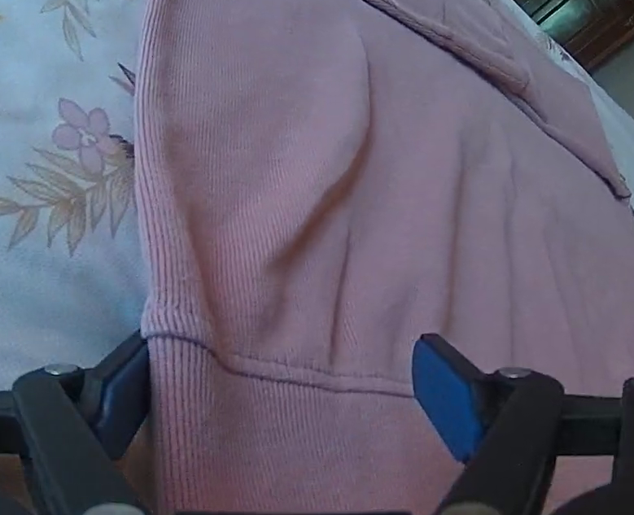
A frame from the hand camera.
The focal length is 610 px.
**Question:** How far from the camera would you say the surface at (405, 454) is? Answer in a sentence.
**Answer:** The surface at (405, 454) has a depth from the camera of 190 mm.

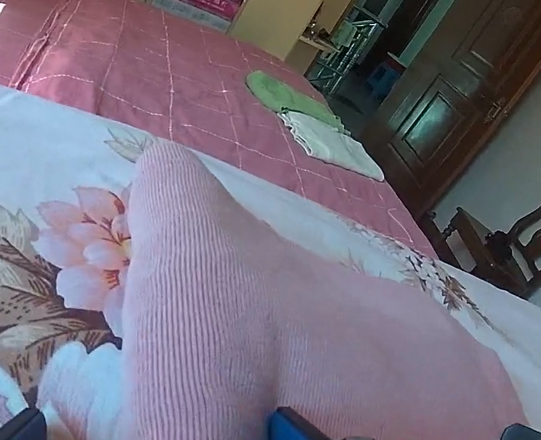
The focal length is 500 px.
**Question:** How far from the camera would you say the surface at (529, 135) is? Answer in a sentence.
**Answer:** The surface at (529, 135) has a depth from the camera of 2687 mm.

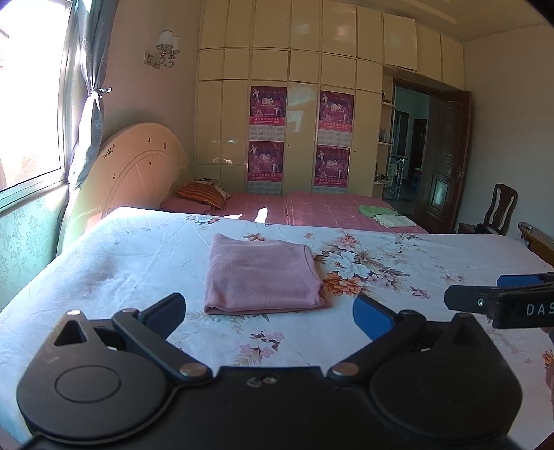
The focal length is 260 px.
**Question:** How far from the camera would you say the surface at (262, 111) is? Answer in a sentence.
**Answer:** The surface at (262, 111) has a depth from the camera of 2584 mm.

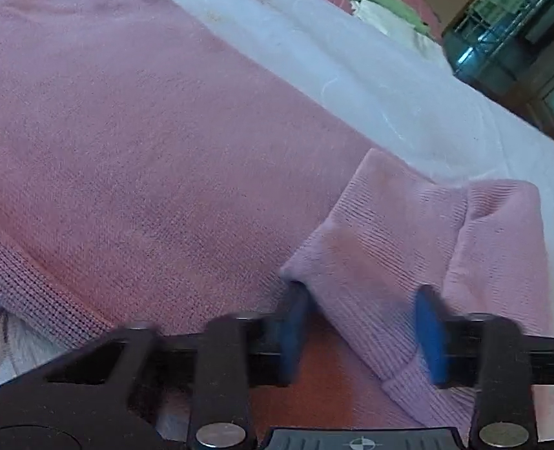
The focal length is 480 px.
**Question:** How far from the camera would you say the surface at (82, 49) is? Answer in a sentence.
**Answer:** The surface at (82, 49) has a depth from the camera of 139 mm.

